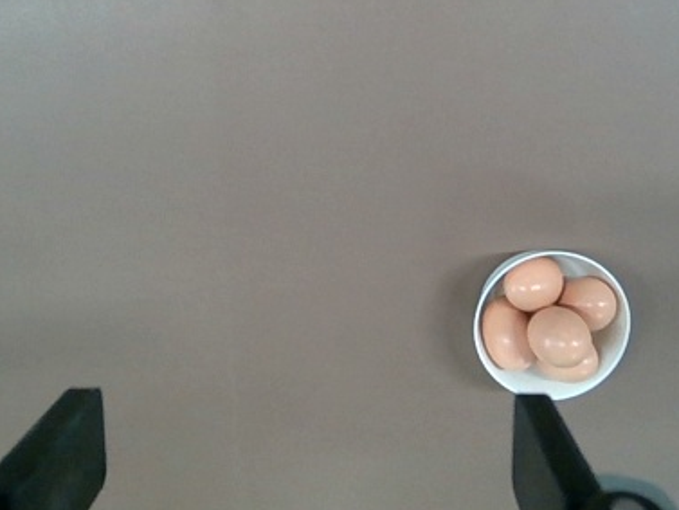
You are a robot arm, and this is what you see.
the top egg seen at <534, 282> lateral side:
right
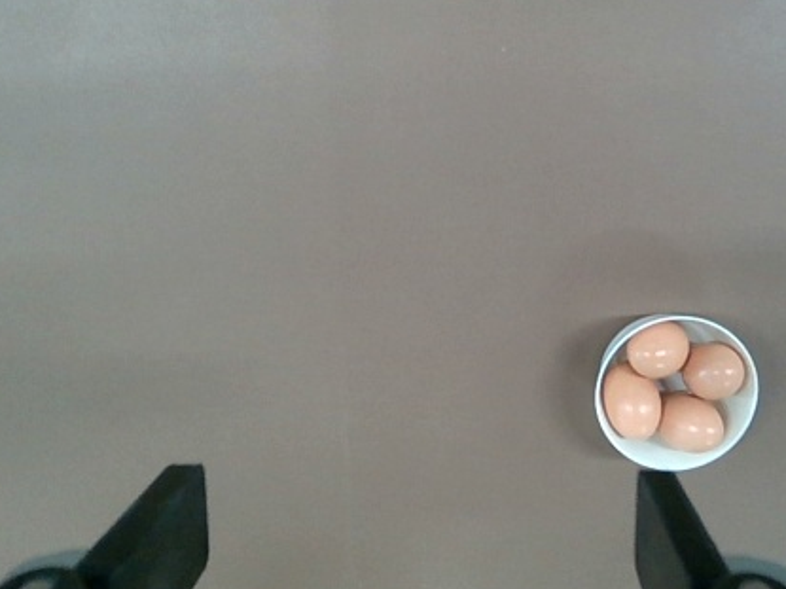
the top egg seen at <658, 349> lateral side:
right
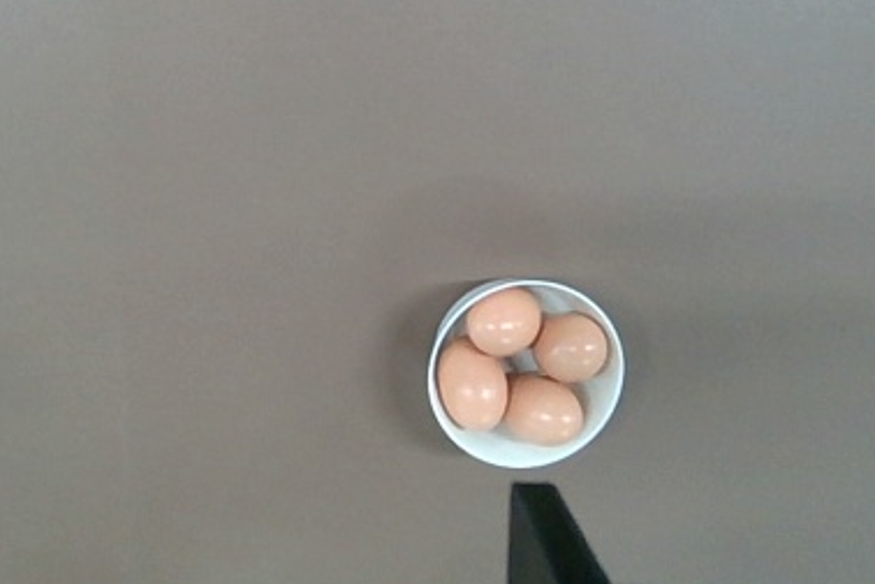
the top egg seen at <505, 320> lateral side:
right
